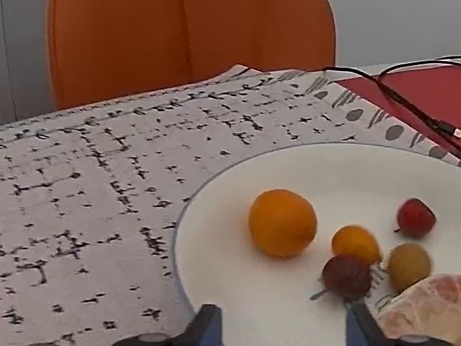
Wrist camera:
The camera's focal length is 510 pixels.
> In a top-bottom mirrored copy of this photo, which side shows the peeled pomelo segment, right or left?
right
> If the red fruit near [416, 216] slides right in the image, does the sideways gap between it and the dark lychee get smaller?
no
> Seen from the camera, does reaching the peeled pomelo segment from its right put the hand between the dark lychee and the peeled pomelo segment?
no
